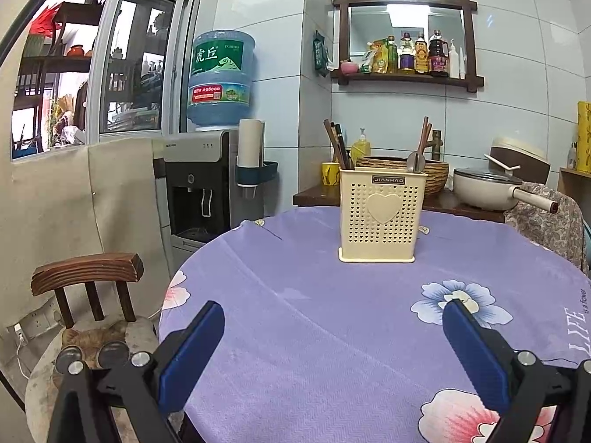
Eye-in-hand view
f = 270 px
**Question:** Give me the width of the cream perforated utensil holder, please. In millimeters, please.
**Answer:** 131 millimetres

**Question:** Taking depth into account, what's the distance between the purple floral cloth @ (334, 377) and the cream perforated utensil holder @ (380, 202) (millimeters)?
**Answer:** 281 millimetres

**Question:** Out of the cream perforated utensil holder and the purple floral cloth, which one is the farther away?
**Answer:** the cream perforated utensil holder

